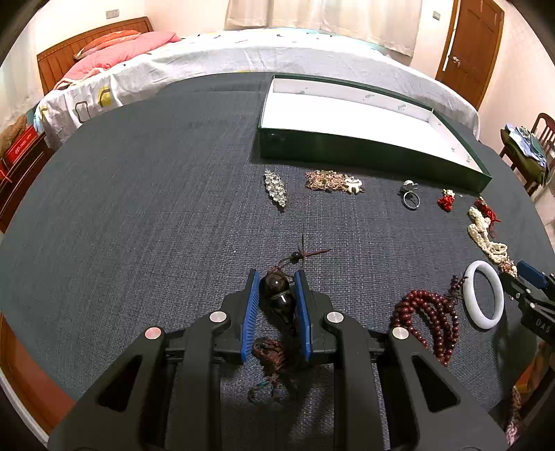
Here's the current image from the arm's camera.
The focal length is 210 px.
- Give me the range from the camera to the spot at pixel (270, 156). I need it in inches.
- 7.8in
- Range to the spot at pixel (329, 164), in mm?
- 201mm
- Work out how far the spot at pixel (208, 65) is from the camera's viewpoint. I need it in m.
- 0.462m
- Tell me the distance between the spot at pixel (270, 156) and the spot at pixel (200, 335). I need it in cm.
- 17.2cm
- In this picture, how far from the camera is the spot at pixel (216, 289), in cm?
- 12.6cm
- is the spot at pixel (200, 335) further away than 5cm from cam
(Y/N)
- Y
